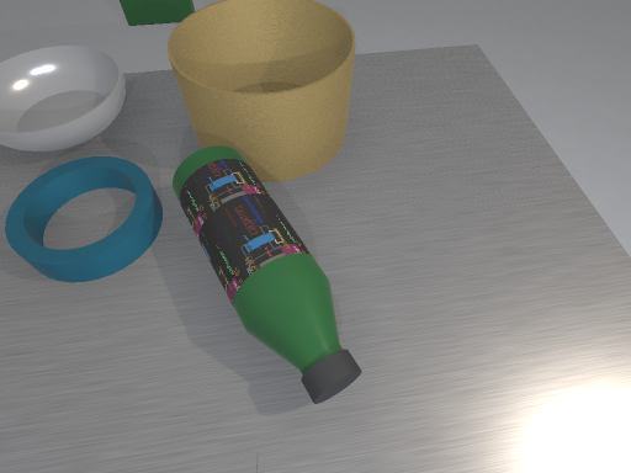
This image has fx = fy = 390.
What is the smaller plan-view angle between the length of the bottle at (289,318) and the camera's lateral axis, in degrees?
59°
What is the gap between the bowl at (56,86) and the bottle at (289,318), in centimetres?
10.6 cm
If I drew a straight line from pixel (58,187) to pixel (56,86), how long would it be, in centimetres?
14.6 cm
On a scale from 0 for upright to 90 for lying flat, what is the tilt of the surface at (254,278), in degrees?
63°
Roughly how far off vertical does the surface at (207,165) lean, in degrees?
85°
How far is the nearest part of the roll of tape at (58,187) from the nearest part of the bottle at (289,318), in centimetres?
1.7 cm
